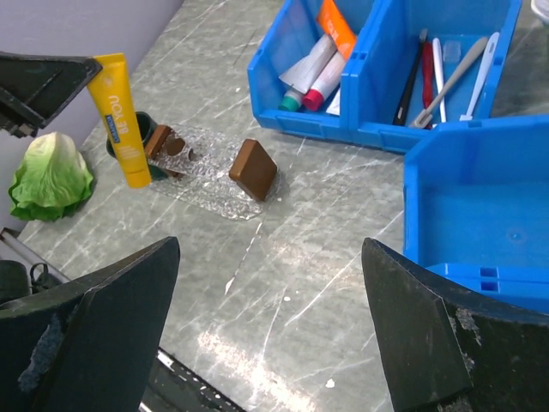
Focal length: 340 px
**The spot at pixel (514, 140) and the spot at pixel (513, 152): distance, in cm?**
Around 2.1 cm, point to point.

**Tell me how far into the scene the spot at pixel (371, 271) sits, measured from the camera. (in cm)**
Roughly 13.6 cm.

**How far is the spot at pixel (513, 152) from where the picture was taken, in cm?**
Depth: 33.4 cm.

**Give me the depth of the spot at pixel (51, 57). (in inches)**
Roughly 12.7 in from the viewpoint.

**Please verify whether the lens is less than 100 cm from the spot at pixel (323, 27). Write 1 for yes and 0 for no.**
1

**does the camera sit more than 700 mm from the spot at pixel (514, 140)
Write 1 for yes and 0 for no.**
0

